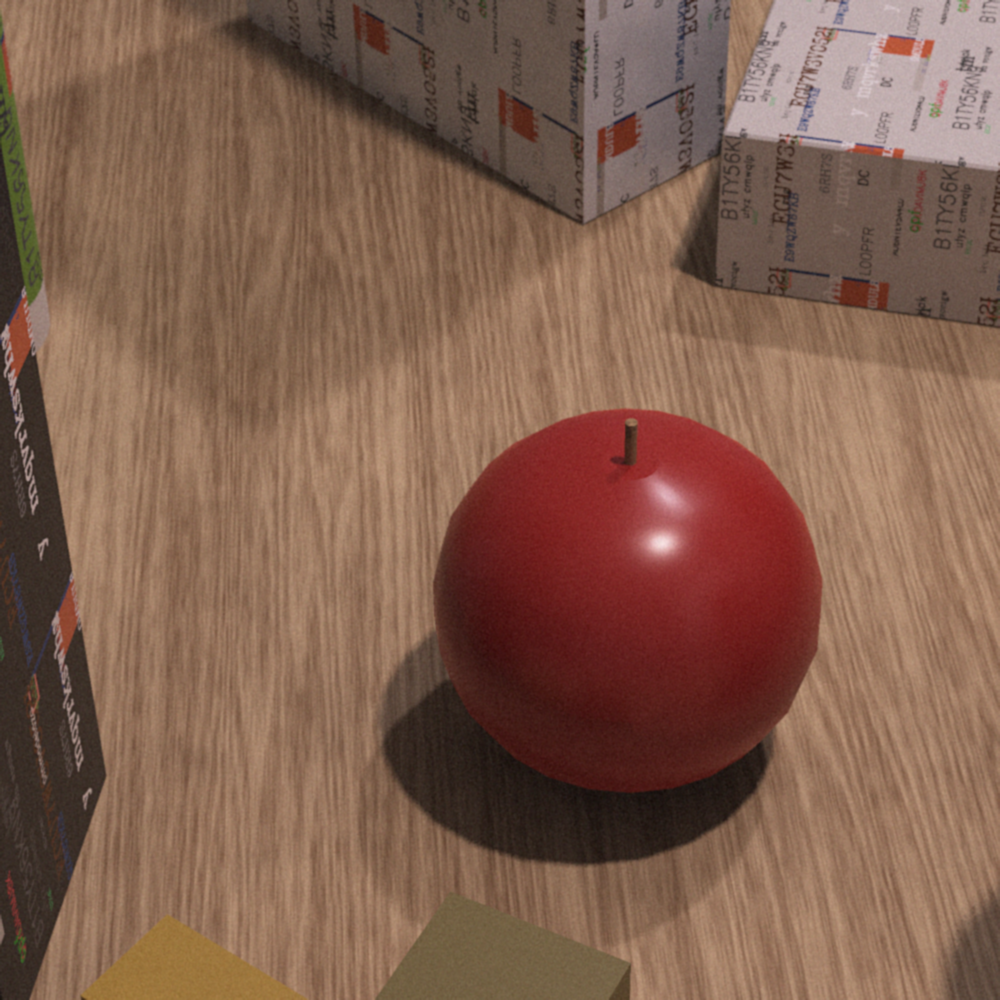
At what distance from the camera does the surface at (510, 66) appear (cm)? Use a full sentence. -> The surface at (510, 66) has a depth from the camera of 70.4 cm.
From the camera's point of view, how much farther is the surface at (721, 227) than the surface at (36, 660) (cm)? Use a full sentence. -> The depth gap between the surface at (36, 660) and the farther surface at (721, 227) is 18.3 cm.
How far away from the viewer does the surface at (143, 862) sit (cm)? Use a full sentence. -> The surface at (143, 862) appears at a camera distance of 53.4 cm.
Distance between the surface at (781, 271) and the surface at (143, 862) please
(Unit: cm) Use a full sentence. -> The Euclidean distance from the surface at (781, 271) to the surface at (143, 862) measures 25.1 cm.
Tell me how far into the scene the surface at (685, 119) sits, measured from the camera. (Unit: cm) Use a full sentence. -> The distance from the camera to the surface at (685, 119) is 72.0 cm.
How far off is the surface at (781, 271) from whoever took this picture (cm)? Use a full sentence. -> In this image, the depth of the surface at (781, 271) is roughly 67.9 cm.
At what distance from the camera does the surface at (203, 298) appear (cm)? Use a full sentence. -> From the lens, the surface at (203, 298) is about 68.8 cm away.
